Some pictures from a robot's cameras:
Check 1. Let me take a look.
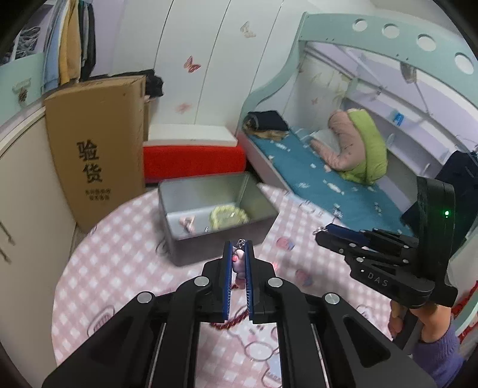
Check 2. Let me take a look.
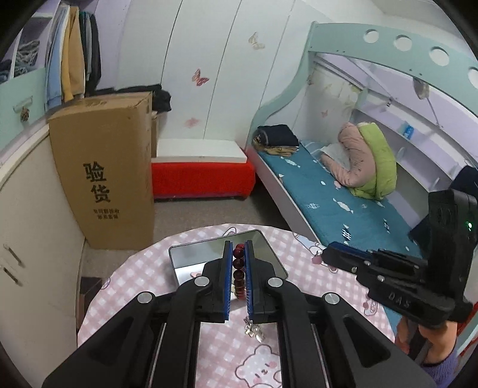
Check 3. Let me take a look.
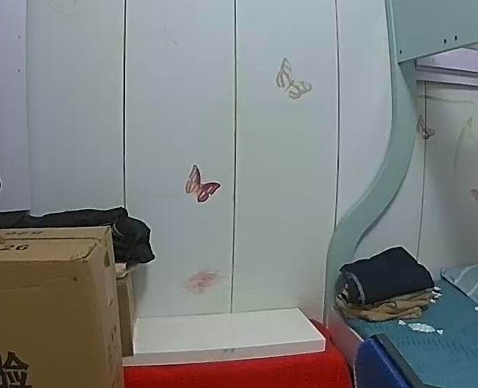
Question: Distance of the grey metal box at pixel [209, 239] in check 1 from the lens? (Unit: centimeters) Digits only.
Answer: 20.4

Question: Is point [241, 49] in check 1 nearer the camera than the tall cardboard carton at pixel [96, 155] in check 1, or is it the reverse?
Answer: tall cardboard carton at pixel [96, 155] in check 1

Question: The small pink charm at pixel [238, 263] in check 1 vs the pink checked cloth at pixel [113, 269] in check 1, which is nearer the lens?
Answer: small pink charm

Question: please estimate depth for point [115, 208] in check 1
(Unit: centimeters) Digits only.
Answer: 82.9

